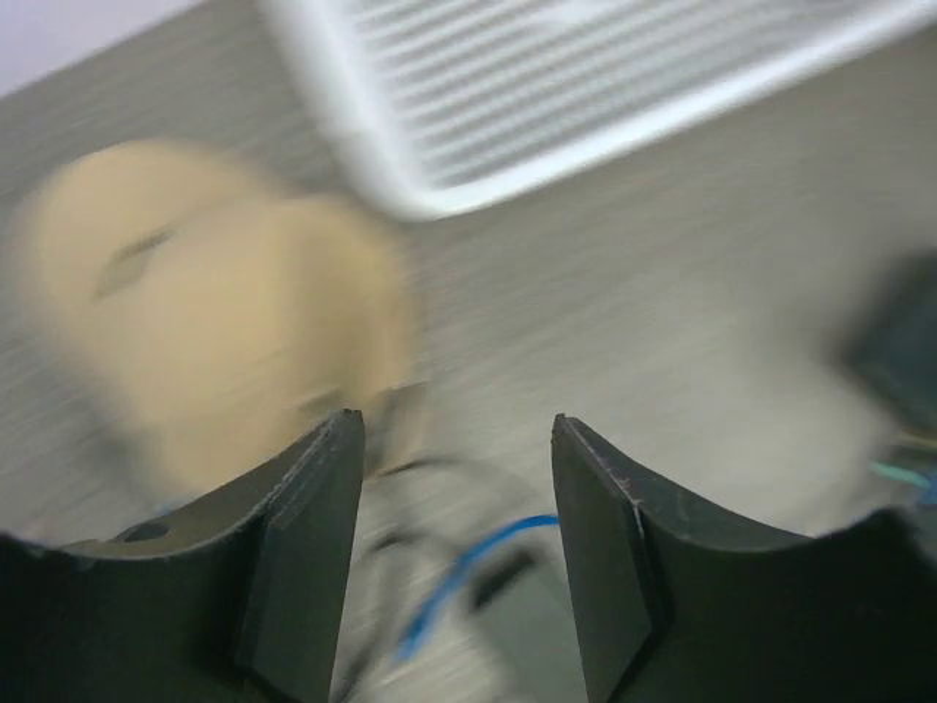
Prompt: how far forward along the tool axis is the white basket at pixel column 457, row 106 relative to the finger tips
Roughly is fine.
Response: around 30 centimeters

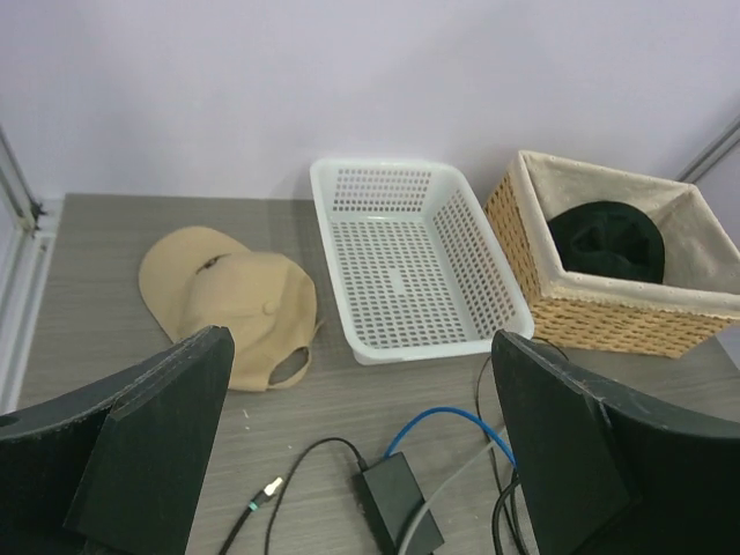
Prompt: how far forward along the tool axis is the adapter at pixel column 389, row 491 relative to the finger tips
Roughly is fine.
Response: around 6 centimeters

